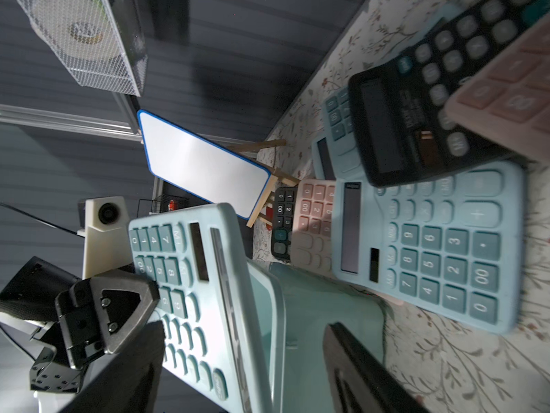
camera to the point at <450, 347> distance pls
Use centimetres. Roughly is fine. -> Roughly 23 centimetres from the viewpoint.
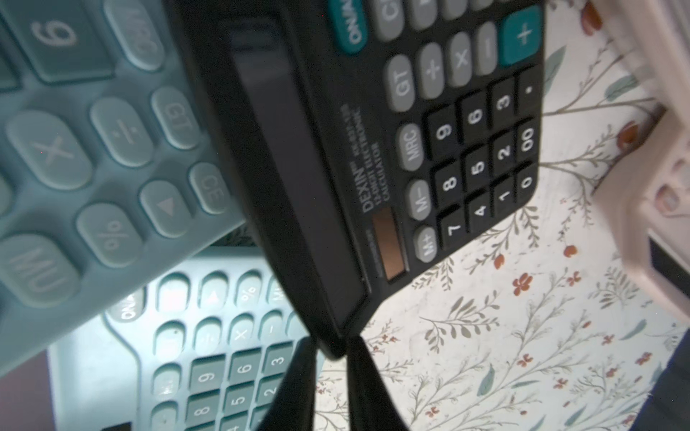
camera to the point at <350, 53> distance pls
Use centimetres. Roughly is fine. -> Roughly 7 centimetres from the viewpoint.
